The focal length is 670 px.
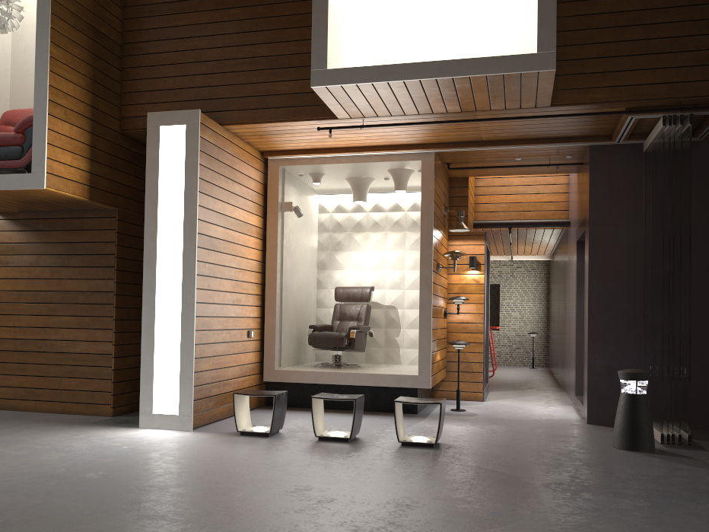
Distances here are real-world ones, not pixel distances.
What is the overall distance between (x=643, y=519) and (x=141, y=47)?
650 centimetres

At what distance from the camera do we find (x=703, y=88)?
5.97 metres

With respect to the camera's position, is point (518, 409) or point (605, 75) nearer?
point (605, 75)

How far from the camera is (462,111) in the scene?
646cm

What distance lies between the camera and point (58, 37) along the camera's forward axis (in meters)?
6.34

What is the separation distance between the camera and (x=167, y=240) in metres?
6.53

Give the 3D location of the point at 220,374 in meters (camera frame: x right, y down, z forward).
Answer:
(-1.40, 1.13, 6.94)

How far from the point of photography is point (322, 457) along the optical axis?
17.1 feet

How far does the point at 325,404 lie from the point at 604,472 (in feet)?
12.4

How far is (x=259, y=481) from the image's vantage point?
4.42 metres

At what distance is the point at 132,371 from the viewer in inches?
294

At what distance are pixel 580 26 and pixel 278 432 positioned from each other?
4.66 meters

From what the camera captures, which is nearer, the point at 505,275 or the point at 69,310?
the point at 69,310

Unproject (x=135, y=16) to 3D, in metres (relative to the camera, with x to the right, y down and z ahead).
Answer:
(-2.36, -2.68, 7.36)

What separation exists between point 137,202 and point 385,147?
287 centimetres

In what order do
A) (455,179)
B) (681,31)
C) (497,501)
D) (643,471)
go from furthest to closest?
(455,179)
(681,31)
(643,471)
(497,501)

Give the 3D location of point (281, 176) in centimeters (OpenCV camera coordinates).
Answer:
(-89, -108, 828)

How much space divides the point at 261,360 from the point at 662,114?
4.99 metres

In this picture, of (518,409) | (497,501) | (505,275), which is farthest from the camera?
(505,275)

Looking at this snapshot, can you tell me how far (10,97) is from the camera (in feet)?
25.3

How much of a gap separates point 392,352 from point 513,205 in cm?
314

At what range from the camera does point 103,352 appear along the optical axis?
714 cm

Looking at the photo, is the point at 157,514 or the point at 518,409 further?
the point at 518,409
